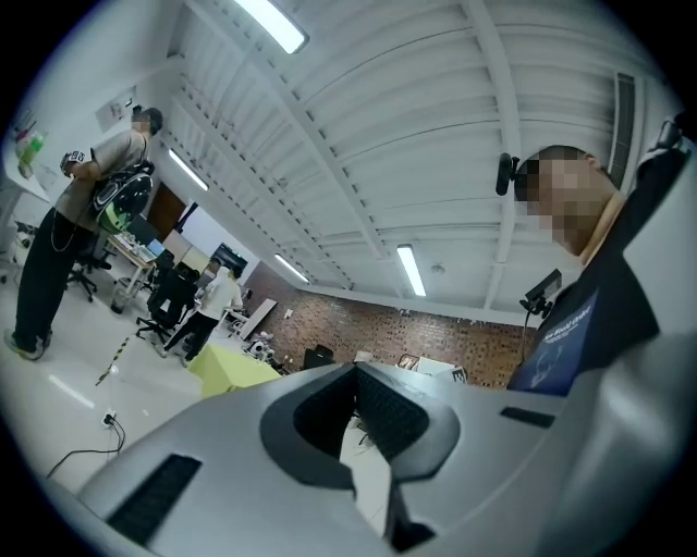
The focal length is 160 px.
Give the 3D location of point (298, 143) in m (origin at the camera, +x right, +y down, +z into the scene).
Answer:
(-0.665, -1.700, 1.619)

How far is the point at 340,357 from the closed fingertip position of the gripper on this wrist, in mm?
3813

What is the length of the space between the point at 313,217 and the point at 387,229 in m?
1.348

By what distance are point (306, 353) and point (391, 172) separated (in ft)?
9.201

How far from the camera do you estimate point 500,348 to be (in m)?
2.104

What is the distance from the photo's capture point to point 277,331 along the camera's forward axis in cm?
509.3

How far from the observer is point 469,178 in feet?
4.225

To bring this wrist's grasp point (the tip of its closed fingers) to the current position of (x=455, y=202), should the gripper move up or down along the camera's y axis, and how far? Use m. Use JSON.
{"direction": "up", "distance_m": 0.937}

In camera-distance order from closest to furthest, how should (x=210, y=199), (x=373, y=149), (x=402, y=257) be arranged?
(x=373, y=149) < (x=402, y=257) < (x=210, y=199)

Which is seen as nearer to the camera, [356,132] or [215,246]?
[356,132]

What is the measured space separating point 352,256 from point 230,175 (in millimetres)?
3082

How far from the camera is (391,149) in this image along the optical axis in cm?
137.9

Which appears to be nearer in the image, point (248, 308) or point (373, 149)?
point (373, 149)

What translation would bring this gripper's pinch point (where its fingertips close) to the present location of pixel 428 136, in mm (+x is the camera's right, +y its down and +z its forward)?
(679, -1373, 1022)

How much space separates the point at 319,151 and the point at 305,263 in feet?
11.557

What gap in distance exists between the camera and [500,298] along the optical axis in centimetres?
236.5

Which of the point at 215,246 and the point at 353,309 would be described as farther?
the point at 215,246

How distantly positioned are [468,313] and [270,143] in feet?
14.012

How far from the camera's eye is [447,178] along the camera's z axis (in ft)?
4.613

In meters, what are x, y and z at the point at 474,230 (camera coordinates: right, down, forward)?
(1.518, -0.638, 1.741)

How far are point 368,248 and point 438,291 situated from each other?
1.708 meters

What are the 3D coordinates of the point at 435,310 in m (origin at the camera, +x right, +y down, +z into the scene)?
(1.657, 0.604, 3.096)

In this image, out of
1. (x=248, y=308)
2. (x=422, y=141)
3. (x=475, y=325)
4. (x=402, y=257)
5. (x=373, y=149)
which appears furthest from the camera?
(x=248, y=308)

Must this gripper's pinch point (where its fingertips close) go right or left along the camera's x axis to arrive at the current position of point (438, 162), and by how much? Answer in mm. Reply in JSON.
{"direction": "right", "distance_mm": 829}

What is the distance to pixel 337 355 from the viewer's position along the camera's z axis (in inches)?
141.55

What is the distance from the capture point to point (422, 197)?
1717mm

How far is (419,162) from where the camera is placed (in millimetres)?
1385
